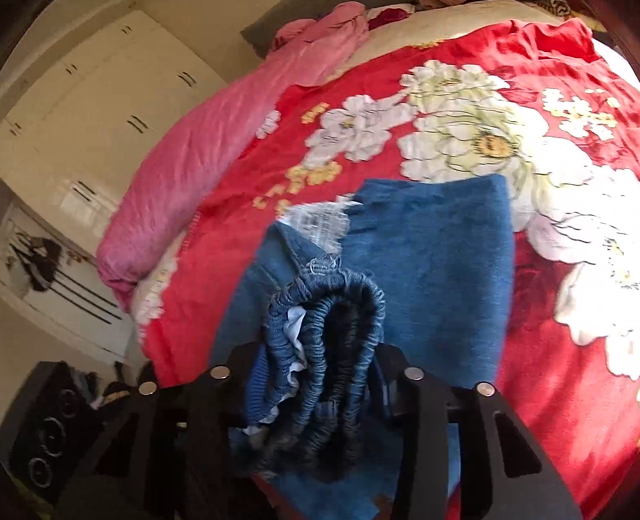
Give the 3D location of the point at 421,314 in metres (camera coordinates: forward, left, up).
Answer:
(0.114, -0.050, -0.027)

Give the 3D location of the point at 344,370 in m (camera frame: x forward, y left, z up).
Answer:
(0.095, -0.010, -0.045)

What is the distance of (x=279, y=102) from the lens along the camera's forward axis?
56.3 centimetres

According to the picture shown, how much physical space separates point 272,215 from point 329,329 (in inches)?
8.85

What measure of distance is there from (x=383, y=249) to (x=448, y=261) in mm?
39

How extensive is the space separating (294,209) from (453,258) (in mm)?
120

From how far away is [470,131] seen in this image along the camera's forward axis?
6.93 inches

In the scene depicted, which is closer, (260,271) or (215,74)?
(260,271)

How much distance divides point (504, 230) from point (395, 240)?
0.065 metres

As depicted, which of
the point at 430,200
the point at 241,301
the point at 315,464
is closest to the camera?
the point at 315,464

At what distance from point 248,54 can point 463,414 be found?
2848mm

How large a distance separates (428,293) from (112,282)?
0.777 meters

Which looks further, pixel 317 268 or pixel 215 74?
pixel 215 74

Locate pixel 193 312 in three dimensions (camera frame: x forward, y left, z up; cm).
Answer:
(30.7, 17.4, -7.2)

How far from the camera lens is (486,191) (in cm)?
11.7

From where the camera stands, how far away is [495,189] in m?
0.114

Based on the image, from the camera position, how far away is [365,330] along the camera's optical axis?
94 millimetres

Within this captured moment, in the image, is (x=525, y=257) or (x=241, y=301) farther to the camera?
(x=241, y=301)

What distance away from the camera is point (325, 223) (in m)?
0.166

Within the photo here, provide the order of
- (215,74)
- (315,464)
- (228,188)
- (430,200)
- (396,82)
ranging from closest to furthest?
1. (315,464)
2. (430,200)
3. (396,82)
4. (228,188)
5. (215,74)

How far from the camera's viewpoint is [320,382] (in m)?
0.094

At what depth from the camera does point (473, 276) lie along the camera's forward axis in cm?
10.6

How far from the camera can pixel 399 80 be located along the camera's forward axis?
0.941 feet
